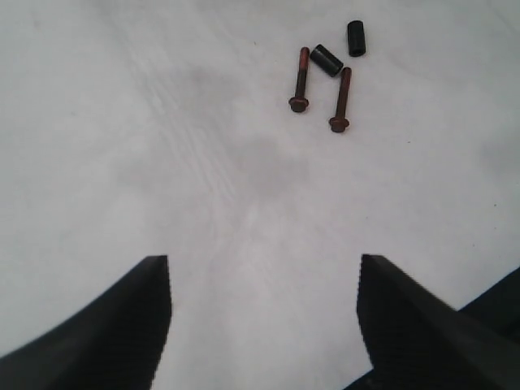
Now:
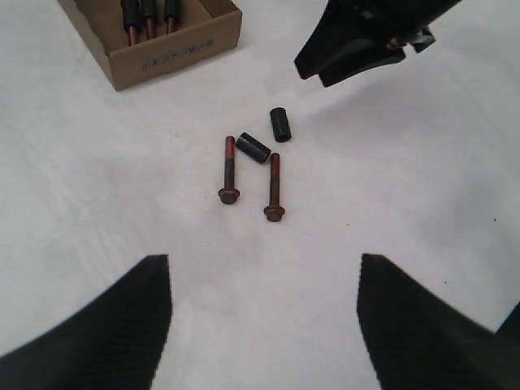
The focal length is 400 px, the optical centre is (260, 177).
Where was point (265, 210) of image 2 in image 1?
[330, 120]
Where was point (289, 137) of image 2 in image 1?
[364, 52]
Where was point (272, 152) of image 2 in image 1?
[344, 66]
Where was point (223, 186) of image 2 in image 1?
[293, 95]
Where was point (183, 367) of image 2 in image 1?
[247, 241]
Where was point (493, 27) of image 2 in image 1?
out of view
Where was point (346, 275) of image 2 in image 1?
[398, 188]
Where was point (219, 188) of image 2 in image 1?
[290, 96]
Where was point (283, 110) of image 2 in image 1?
[361, 23]
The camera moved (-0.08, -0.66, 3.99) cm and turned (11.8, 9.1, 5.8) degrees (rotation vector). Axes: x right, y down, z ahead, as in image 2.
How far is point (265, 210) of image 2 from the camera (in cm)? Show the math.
Same point in image 1: (330, 120)
Lens distortion: small
With the camera's turn undone = (330, 120) rotated by (-11.8, -9.1, -5.8) degrees = (263, 200)
Shift in y = 200 - 210 = -10 px
Pixels from centre = 200 - 177 = 23 px
Depth = (focal length * move down - pixels from centre * move ahead) / shift = (400 * (-0.66) - 23 * 3.99) / (-10) = (-264 - 91.77) / (-10) = -355.77 / (-10) = 35.6 cm
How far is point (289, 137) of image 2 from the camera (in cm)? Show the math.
Same point in image 1: (364, 52)
Lens distortion: small
With the camera's turn undone = (364, 52) rotated by (-11.8, -9.1, -5.8) degrees = (287, 134)
Shift in y = 134 - 137 = -3 px, too small to triangulate
Depth ≈ 40.6 cm
